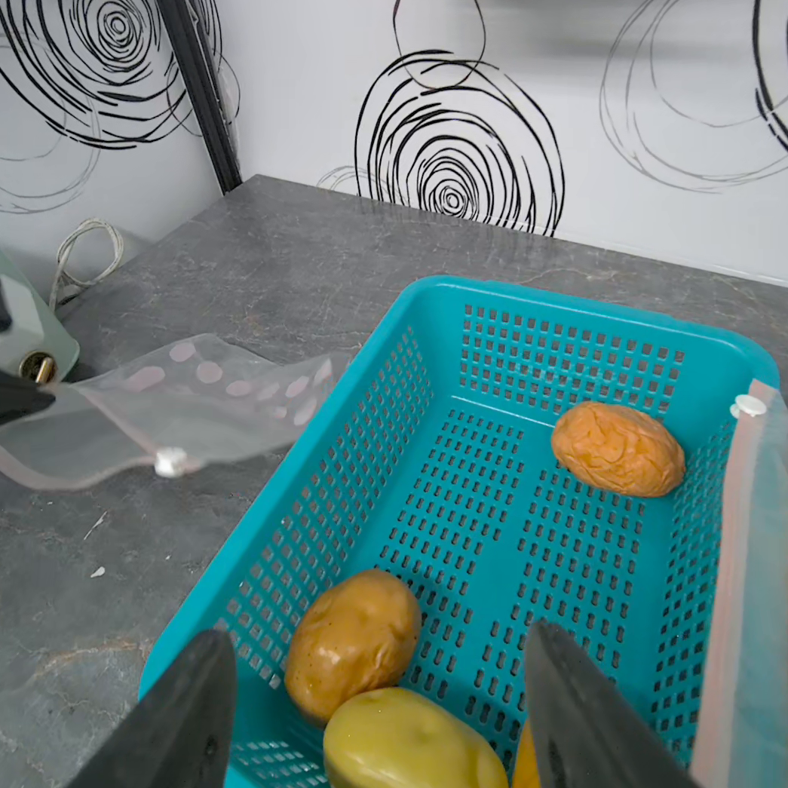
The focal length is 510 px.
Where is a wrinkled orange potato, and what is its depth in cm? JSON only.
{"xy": [616, 447], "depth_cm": 36.0}
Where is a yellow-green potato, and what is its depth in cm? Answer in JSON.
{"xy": [414, 758], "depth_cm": 23.9}
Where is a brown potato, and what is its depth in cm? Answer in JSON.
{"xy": [351, 641], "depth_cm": 28.9}
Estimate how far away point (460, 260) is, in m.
0.630
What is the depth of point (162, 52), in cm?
76.0
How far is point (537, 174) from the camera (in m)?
0.615
